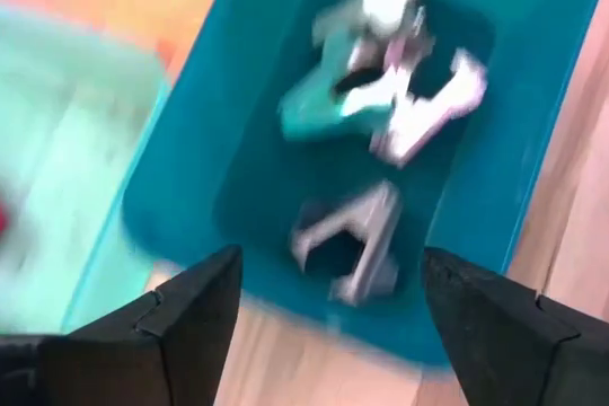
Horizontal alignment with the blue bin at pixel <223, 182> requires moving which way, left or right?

left

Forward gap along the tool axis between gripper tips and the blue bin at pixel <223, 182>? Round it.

around 8 cm

